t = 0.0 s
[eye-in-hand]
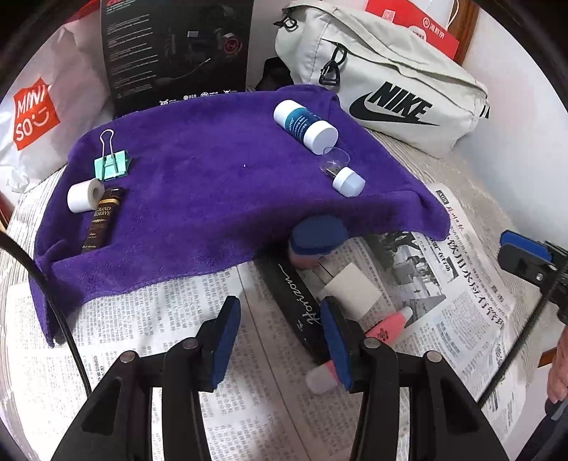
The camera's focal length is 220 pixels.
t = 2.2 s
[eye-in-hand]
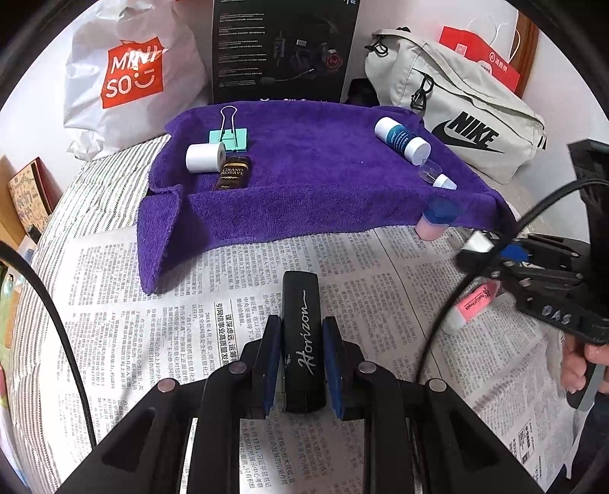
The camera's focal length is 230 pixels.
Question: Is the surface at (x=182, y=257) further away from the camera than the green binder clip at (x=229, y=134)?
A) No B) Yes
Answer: A)

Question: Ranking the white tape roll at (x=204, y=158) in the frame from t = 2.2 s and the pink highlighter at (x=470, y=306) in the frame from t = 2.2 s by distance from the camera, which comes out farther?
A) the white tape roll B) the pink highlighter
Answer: A)

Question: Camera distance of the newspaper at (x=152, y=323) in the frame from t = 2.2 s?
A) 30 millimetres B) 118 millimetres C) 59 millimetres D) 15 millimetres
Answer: B)

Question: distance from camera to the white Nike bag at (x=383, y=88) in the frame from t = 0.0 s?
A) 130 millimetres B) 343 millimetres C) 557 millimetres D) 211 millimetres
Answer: D)

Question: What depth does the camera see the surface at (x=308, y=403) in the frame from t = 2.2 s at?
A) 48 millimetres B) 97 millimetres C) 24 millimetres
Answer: B)

